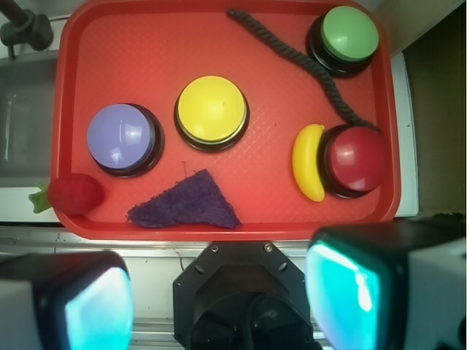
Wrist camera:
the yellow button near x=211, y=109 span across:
0.071 meters
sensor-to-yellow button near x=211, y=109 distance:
0.251 meters
